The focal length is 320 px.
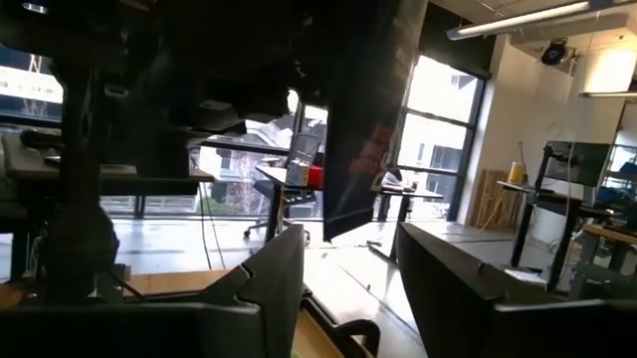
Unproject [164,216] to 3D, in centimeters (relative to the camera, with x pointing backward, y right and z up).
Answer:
(-348.0, -174.3, -41.4)

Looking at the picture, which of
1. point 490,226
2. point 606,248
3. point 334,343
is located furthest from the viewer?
point 490,226

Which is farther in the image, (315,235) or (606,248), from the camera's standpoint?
(315,235)

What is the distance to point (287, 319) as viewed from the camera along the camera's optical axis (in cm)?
7.8

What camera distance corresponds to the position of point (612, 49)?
163.02 inches

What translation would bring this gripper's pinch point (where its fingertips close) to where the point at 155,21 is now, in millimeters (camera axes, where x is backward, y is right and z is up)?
(-6, -72, 75)

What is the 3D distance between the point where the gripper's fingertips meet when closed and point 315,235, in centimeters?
365.1

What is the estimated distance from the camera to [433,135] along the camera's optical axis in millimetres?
4810

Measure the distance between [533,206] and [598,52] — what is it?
2831 mm

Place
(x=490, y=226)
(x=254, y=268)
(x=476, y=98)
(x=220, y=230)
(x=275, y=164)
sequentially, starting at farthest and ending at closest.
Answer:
(x=490, y=226), (x=476, y=98), (x=275, y=164), (x=220, y=230), (x=254, y=268)

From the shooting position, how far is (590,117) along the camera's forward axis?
14.204 ft

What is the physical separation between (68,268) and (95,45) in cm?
43.6

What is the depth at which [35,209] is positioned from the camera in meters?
0.703

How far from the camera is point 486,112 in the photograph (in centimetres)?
480.1

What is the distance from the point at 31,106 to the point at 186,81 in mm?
3641

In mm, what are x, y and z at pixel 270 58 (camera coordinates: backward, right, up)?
(-119, -20, 44)

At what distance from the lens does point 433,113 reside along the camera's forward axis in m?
4.723

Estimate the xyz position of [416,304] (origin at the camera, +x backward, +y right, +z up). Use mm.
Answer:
(-88, 25, -35)

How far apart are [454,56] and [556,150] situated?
2.167 meters

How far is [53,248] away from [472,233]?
5.191 m

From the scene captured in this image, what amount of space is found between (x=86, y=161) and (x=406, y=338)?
7.087 ft

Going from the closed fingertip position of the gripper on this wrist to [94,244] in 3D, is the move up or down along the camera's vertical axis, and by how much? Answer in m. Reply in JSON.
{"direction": "down", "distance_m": 0.070}

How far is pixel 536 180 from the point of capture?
294.9cm

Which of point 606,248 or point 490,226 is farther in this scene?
point 490,226

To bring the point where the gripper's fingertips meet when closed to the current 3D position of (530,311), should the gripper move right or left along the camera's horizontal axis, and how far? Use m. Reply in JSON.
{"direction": "right", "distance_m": 0.022}

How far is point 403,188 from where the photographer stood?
304.4 cm

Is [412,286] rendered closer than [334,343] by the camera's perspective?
Yes
